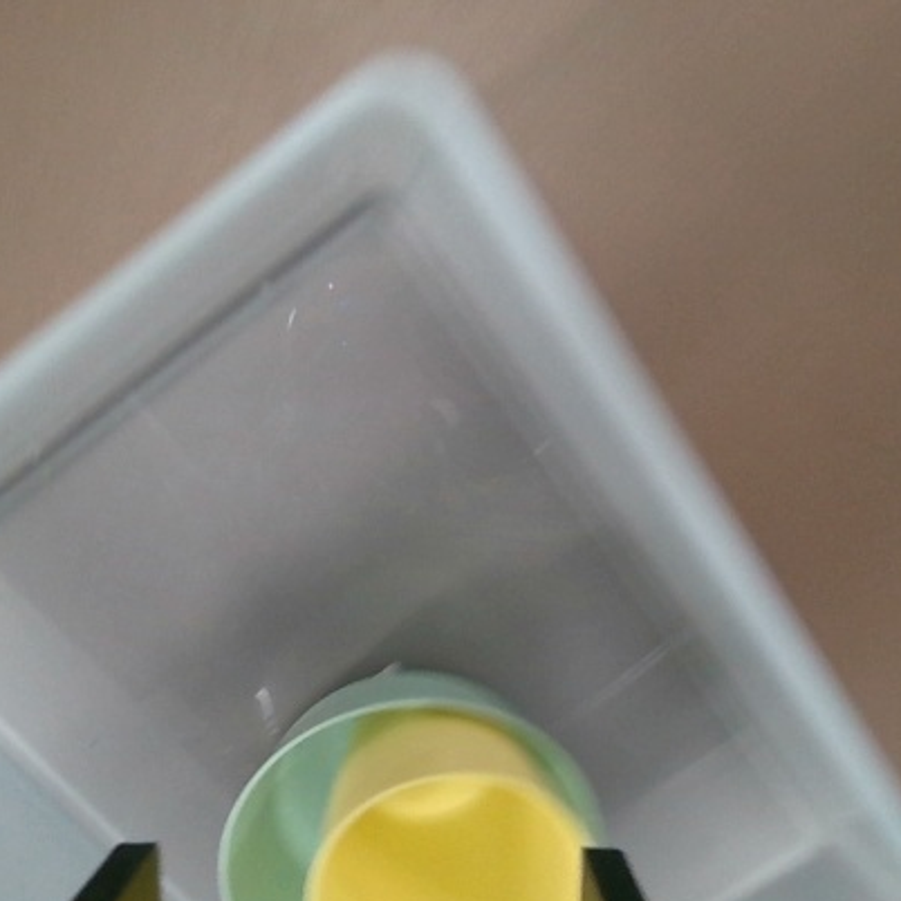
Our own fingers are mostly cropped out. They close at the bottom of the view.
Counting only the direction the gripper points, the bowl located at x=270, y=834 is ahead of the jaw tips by 0.104 m.
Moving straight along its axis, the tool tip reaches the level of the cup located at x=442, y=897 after 0.093 m.
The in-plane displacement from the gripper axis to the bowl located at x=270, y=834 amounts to 0.039 m left and 0.037 m down.
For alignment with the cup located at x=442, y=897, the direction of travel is right.
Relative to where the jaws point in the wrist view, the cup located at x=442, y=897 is 0.052 m down.
